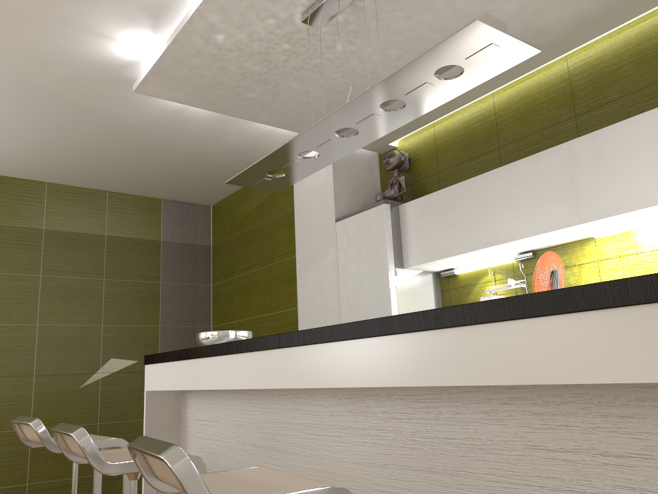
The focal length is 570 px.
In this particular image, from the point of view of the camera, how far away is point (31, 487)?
14.8 ft

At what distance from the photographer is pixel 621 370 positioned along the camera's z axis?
108 cm

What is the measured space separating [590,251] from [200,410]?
226 cm

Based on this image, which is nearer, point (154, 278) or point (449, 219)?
point (449, 219)

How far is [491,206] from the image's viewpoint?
3.20m

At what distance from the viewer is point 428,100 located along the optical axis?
2184 mm

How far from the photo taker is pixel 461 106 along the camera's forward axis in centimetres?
377

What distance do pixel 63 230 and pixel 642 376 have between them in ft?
16.3

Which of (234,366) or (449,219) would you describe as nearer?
(234,366)

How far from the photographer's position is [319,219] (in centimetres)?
434

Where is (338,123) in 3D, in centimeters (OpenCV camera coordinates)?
(4, -51, 235)

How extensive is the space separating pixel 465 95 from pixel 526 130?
45cm

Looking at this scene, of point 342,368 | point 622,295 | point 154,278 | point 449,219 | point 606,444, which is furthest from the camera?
point 154,278

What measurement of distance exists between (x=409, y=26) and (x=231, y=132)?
176cm

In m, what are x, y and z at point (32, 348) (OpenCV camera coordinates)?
(-2.45, 0.84, 4.71)

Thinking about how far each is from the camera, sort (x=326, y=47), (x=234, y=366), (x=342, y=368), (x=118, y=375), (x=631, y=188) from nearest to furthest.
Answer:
(x=342, y=368) → (x=234, y=366) → (x=631, y=188) → (x=326, y=47) → (x=118, y=375)

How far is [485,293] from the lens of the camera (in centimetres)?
359

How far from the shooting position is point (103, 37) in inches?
118

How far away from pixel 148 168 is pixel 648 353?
14.5 feet

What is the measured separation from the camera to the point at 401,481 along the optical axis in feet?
5.92

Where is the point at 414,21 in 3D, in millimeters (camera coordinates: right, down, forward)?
(423, -1118, 2828)

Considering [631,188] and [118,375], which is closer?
[631,188]

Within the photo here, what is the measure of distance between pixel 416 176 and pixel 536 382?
3083 mm
